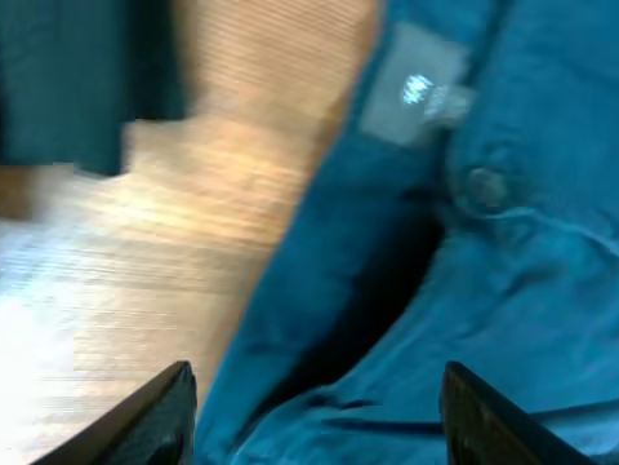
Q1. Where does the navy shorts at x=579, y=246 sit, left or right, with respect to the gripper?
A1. Right.

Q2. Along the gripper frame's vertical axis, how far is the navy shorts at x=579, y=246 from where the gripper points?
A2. Down 2.7 cm.

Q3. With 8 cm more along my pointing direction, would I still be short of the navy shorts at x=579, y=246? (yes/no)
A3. Yes.

